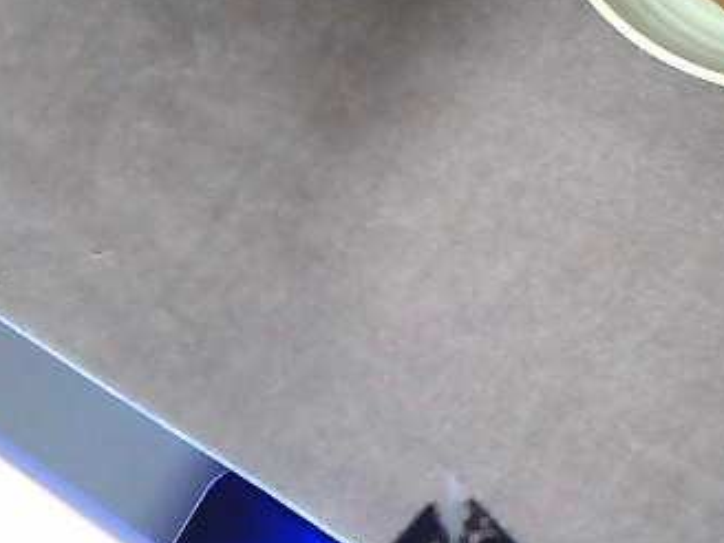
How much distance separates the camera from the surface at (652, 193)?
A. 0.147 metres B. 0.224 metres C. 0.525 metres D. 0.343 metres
D
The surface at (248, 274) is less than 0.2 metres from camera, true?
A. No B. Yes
A
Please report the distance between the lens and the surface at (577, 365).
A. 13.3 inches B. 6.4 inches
A
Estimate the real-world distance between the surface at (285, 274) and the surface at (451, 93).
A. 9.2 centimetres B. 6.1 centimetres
A
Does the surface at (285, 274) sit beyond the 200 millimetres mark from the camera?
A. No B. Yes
B
